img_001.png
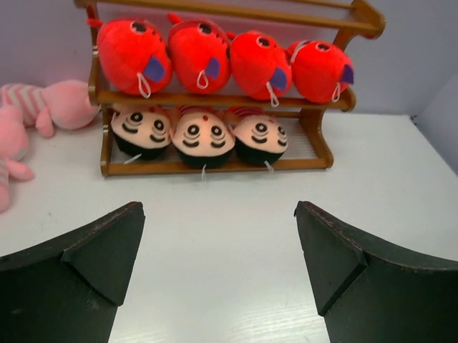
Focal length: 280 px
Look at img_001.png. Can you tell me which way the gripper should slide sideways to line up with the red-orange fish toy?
right
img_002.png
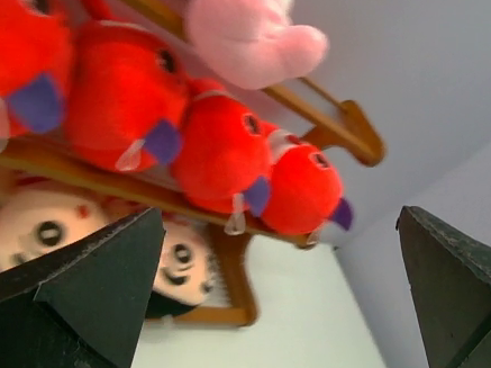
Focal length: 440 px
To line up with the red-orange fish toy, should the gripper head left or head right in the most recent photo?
left
